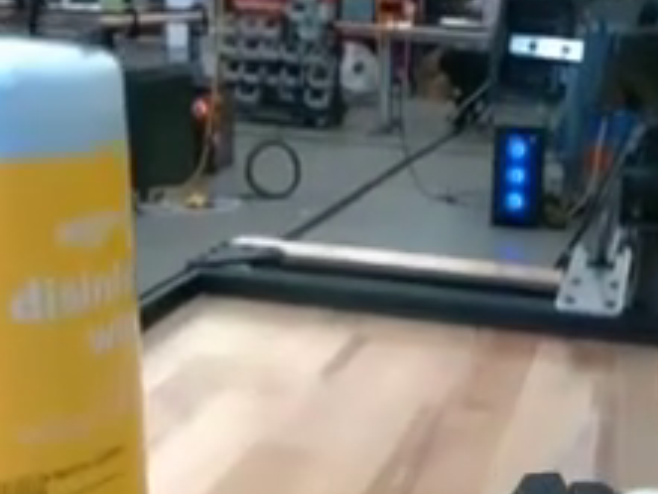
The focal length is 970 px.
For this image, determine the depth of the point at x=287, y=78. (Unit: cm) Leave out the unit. 519.8
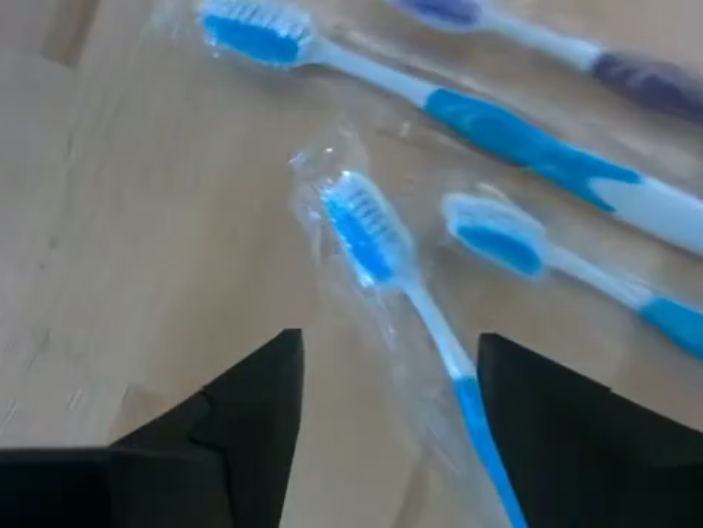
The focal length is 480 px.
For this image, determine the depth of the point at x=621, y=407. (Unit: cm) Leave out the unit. 6.9
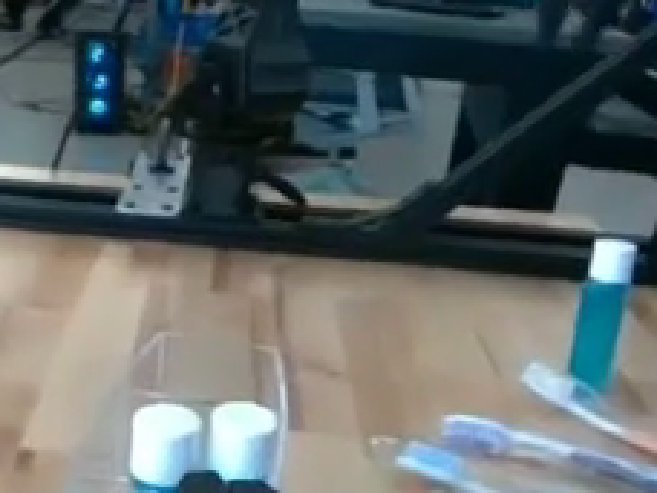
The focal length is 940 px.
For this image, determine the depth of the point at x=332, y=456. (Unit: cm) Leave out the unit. 49.8
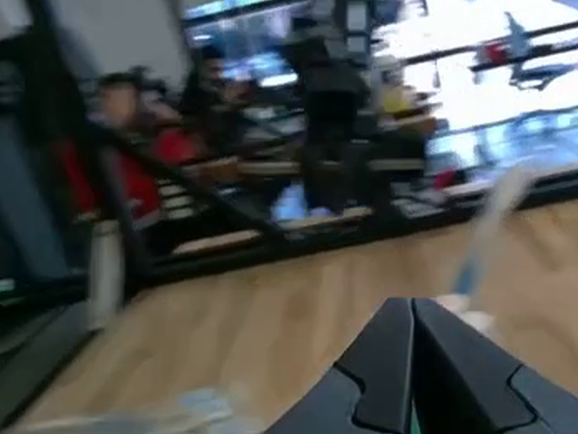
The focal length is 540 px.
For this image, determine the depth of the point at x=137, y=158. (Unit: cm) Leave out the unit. 75.6
